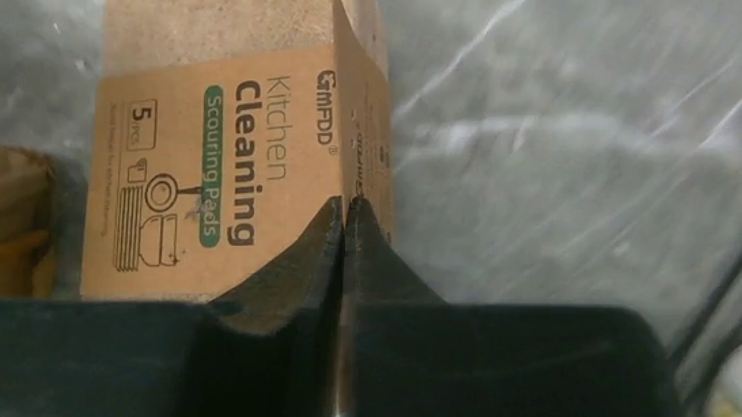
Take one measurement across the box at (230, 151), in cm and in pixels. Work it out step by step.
True size ≈ 11.3 cm
Endpoints: (89, 200), (389, 98)
Size in the image = √((389 - 89)² + (200 - 98)²) = 317 px
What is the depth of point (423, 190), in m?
0.257
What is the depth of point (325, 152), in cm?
15.5
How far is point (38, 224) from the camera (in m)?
0.229
